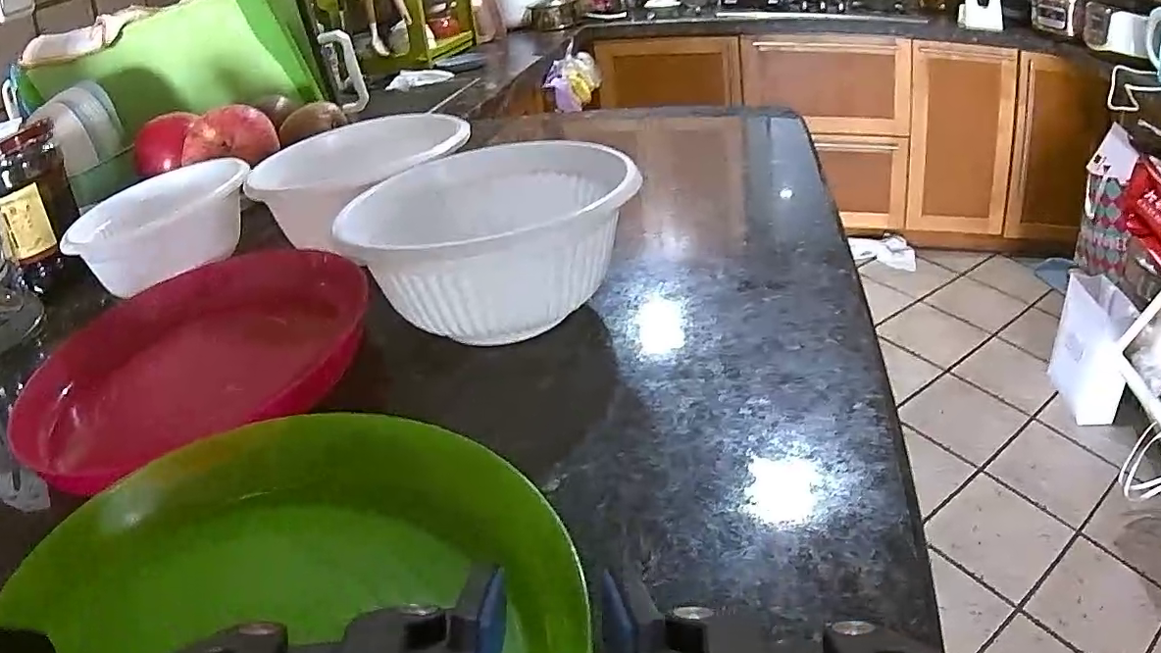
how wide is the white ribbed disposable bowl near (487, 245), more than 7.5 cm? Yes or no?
yes
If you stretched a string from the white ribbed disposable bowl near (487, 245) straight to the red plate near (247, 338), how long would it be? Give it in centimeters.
Straight line: 16.1 cm.
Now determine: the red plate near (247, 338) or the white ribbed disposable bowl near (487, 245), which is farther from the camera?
The red plate sits farther back.
